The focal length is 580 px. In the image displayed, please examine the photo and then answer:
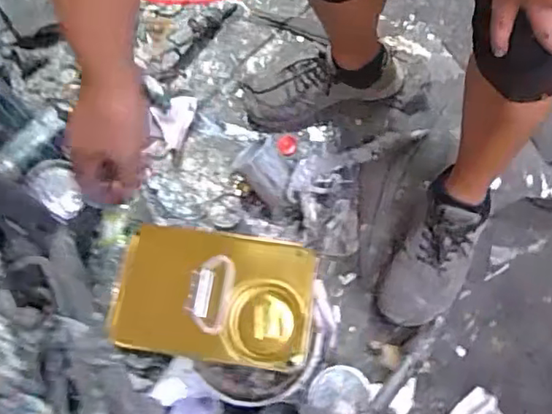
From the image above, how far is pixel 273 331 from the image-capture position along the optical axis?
514 mm

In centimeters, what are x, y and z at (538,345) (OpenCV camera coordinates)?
(40.3, 20.4, 90.5)

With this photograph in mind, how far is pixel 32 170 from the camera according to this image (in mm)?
935

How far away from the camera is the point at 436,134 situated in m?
1.039

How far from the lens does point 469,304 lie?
92.7cm

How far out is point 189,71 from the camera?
1094mm

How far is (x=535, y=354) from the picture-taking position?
0.901 metres

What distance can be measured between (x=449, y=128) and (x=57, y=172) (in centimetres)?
68.9

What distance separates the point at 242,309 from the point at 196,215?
0.519 m

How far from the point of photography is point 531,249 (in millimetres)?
944

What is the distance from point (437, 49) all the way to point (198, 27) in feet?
1.562

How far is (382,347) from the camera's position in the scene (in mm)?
921

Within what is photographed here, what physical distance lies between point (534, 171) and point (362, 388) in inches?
18.06

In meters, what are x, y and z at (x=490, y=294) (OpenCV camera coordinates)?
(0.342, 0.133, 0.931)

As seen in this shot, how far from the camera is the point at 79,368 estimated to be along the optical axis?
2.341 feet

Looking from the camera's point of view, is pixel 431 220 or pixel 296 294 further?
pixel 431 220

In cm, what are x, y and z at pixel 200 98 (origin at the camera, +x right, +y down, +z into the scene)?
(-14.1, -21.0, 108.0)

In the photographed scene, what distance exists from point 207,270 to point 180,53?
0.685 meters

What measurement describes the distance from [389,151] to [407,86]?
0.138 metres
